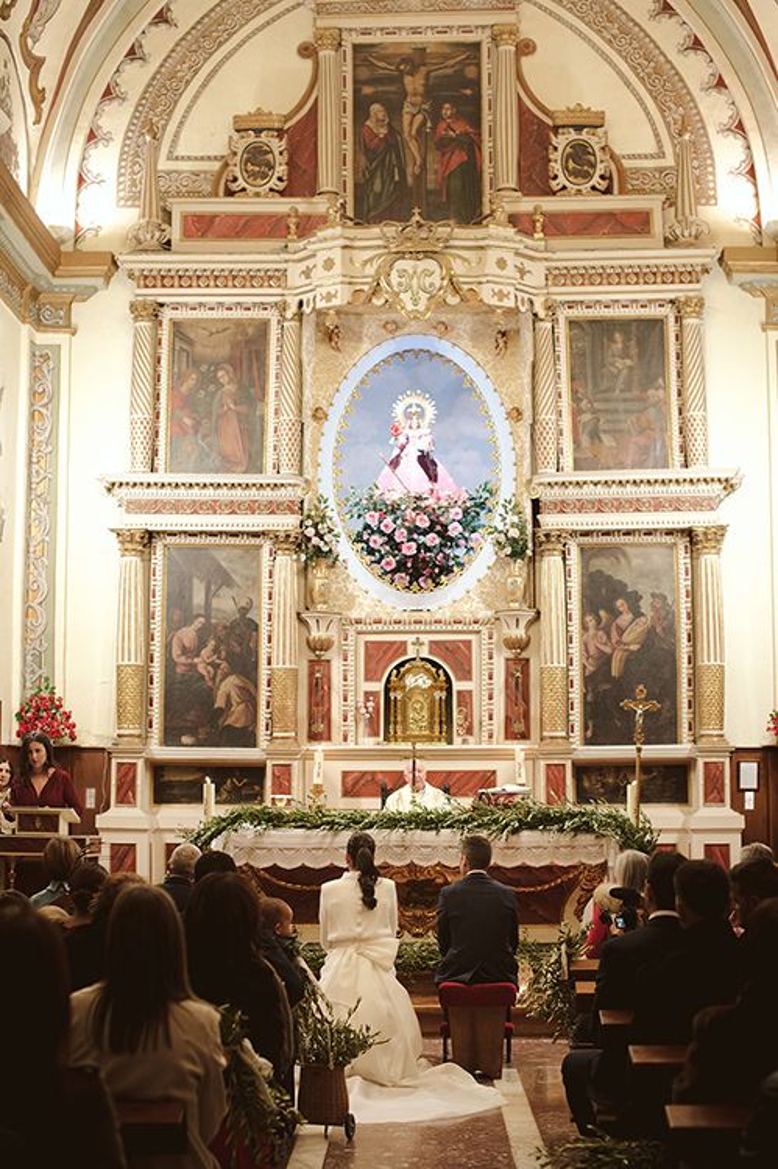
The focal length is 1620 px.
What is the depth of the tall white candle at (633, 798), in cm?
1483.6
